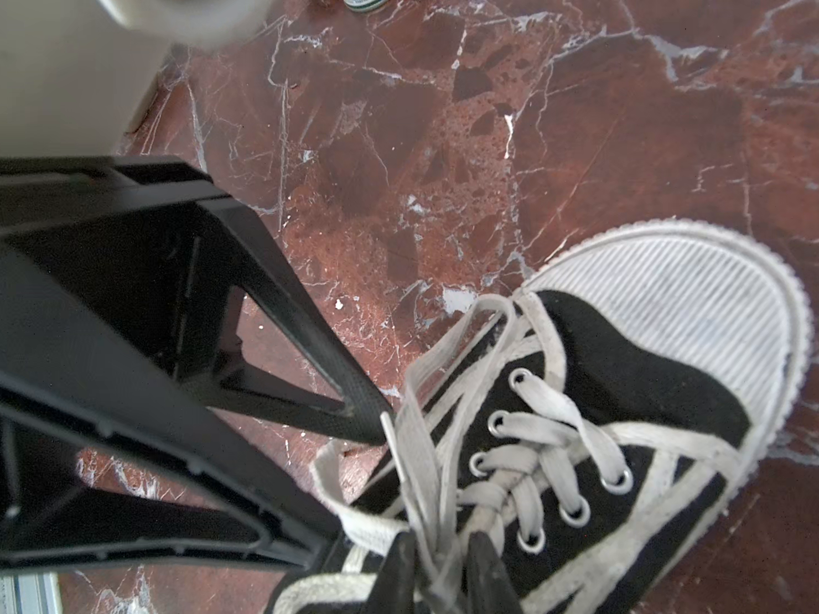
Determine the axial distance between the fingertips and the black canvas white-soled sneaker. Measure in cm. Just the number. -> 2.7
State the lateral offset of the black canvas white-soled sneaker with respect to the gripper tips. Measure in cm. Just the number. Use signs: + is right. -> +4.7
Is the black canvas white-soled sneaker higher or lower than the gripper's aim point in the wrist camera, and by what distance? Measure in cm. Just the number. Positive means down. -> -1.5
